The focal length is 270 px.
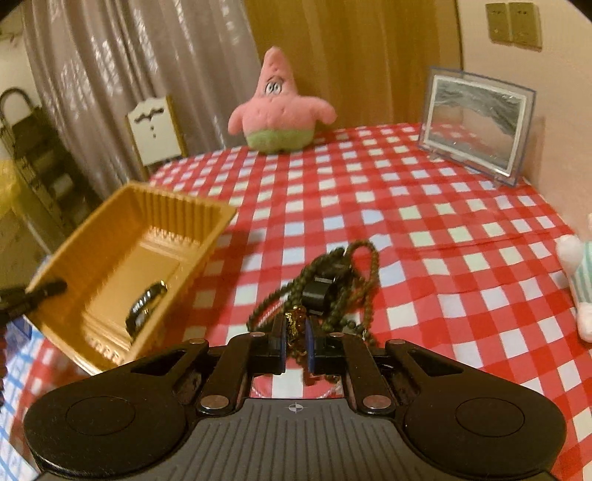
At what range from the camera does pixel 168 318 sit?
1.008 ft

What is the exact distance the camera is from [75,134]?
4.717 feet

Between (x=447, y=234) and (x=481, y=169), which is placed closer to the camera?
(x=447, y=234)

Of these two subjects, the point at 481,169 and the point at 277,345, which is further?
the point at 481,169

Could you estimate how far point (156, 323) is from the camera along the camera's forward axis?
0.237 meters

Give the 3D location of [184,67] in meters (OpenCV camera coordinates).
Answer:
(-0.628, -1.063, 1.207)

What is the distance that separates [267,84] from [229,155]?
0.214 meters

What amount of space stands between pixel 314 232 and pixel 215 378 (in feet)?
1.042

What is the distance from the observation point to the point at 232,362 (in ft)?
0.241

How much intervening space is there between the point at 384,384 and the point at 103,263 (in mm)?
428

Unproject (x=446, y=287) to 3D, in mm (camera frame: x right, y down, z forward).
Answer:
(158, 34, 257)

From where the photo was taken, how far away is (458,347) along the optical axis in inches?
8.18

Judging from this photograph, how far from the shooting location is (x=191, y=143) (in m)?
1.519

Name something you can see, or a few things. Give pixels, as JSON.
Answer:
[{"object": "black band", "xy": [318, 292]}, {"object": "small amber-and-gold chain", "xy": [294, 322]}]

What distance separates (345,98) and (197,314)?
1.918ft

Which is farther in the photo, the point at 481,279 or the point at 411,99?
the point at 411,99

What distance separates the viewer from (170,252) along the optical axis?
38.2cm

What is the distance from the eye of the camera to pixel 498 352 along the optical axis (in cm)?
19.1
